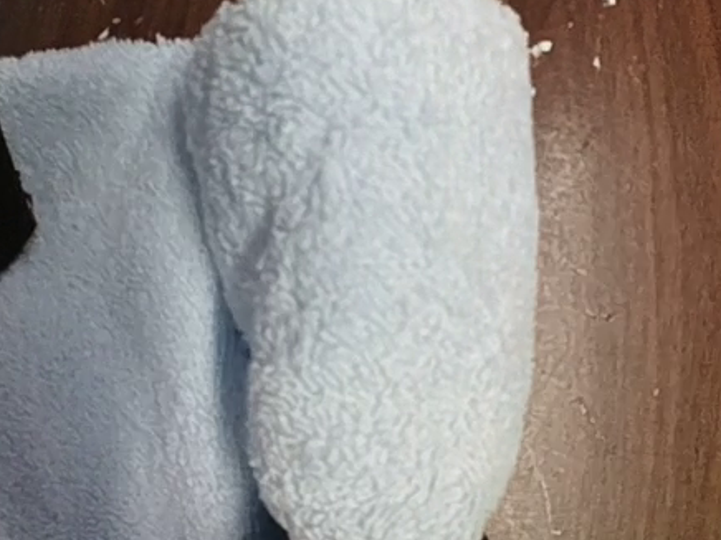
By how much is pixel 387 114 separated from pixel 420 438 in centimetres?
4.1

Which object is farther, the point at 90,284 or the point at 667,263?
the point at 667,263

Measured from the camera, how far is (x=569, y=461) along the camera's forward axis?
0.391ft

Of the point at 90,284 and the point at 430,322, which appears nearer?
the point at 430,322

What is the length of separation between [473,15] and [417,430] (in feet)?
0.183

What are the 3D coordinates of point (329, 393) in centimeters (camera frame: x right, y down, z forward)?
(-0.4, 1.5, 6.7)

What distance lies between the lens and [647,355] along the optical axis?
4.85 inches

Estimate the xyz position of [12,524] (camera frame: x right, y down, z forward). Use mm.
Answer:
(-77, 56, 98)

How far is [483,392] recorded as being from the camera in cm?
6.9

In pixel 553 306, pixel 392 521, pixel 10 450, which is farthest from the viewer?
pixel 553 306

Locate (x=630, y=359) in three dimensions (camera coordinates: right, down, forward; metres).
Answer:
(0.065, 0.022, 0.123)

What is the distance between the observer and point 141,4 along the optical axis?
12.7 cm

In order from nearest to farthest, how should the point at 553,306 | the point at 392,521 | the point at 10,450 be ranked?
the point at 392,521
the point at 10,450
the point at 553,306

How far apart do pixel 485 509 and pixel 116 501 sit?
0.233ft

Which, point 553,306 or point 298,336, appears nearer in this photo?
point 298,336

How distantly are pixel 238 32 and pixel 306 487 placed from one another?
0.204 ft

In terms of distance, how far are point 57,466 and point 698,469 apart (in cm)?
15.2

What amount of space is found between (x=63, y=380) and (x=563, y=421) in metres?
0.109

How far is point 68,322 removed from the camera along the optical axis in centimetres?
10.2

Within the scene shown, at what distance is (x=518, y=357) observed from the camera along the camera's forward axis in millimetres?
72

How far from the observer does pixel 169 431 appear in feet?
0.308

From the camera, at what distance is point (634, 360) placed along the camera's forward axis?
0.403 feet

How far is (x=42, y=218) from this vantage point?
0.104 meters
